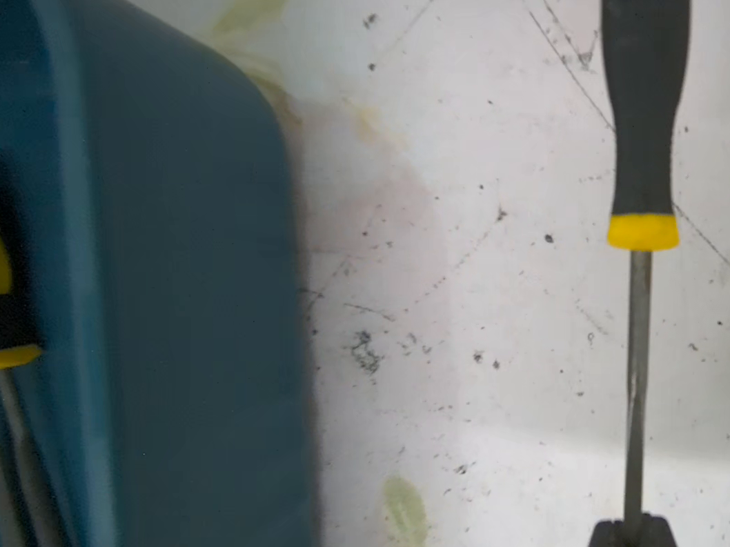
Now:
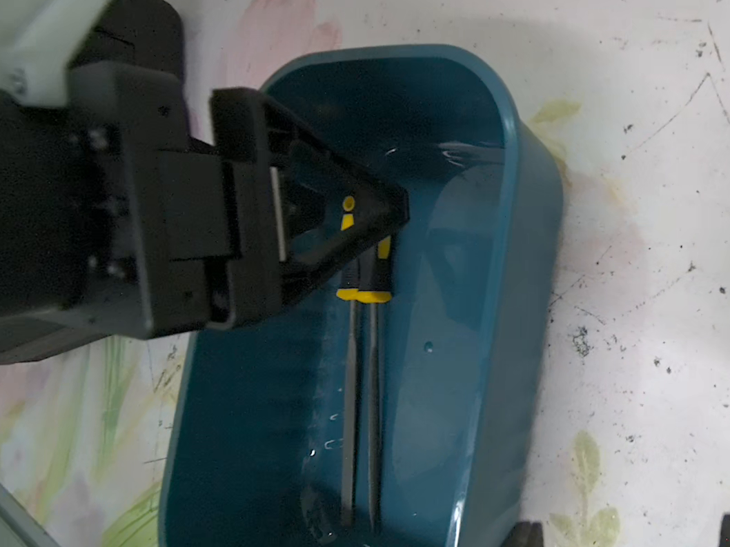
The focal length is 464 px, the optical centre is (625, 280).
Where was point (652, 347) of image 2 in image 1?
[467, 338]
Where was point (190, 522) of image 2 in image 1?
out of view
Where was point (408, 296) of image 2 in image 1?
[67, 343]
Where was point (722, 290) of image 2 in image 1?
[548, 238]
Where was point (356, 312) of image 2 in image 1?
out of view
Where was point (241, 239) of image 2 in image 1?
out of view
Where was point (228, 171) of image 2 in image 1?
moved
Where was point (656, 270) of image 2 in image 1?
[452, 228]
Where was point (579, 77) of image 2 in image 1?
out of view
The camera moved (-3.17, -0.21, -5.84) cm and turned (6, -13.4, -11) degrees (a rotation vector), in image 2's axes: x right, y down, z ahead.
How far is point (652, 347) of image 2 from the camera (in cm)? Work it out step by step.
Same point in image 1: (467, 338)
Lens distortion: small
Without the rotation = (467, 338) rotated by (-6, 13.4, 11) degrees = (567, 364)
Shift in x = 567 - 652 = -85 px
Pixels from centre = 567 - 625 = -58 px
Depth = (focal length * move right - pixels from centre * move ahead) / shift = (464 * (-3.17) - (-58) * (-5.84)) / (-85) = (-1470.88 - 338.72) / (-85) = -1809.6 / (-85) = 21.3 cm
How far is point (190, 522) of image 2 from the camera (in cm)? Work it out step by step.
Same point in image 1: out of view, so can't triangulate
Estimated depth: about 21.8 cm
